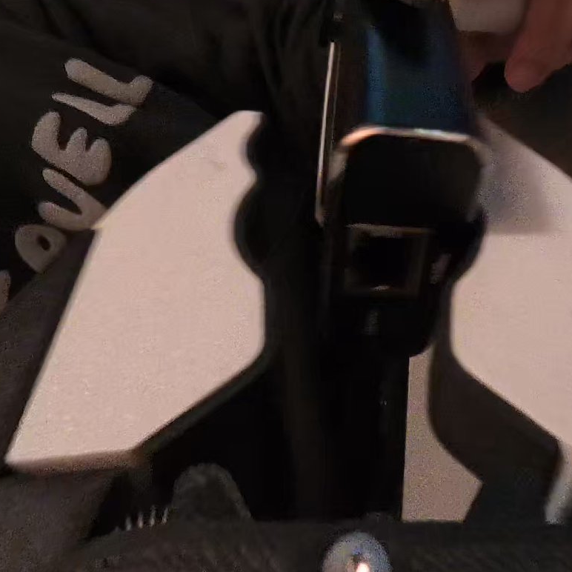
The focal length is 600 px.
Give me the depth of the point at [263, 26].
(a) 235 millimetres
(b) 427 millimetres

(b) 427 millimetres

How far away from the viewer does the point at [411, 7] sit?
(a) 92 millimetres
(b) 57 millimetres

(a) 92 millimetres

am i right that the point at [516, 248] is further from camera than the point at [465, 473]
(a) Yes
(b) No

(b) No

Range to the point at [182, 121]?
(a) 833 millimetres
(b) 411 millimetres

(b) 411 millimetres

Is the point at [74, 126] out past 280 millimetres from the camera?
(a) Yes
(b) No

(a) Yes

